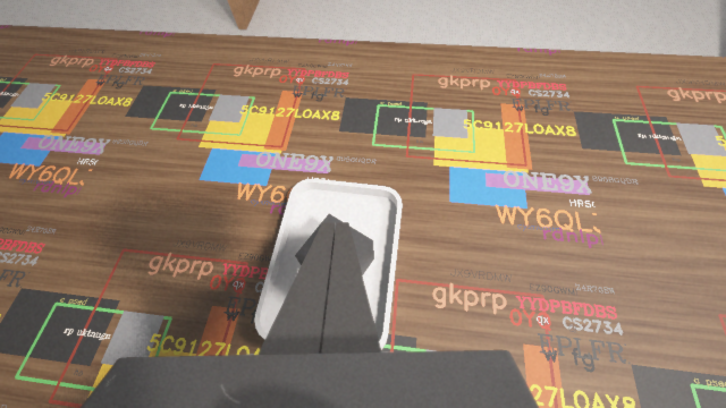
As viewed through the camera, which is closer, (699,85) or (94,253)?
(94,253)

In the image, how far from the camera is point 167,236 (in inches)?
9.94

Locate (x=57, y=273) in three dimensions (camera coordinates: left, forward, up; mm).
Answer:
(218, 242, -50)

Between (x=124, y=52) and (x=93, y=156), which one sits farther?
(x=124, y=52)

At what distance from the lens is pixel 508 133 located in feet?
0.938

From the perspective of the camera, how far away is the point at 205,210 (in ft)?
0.859

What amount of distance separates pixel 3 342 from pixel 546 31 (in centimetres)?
171.3

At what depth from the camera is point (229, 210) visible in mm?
261

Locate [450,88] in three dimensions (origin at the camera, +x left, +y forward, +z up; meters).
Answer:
(-0.081, 0.313, 0.106)

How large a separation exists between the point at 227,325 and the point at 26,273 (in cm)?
15.8

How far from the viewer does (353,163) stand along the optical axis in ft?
0.910

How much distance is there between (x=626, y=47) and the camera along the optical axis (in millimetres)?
1315

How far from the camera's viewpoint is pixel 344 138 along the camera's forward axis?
29.0 centimetres

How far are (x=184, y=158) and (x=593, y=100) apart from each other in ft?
1.181

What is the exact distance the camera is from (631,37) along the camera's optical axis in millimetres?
1339

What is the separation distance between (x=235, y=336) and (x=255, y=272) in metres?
0.042

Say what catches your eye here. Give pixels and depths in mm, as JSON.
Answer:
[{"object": "tray", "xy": [348, 206], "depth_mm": 255}]

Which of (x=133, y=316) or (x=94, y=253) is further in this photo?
(x=94, y=253)
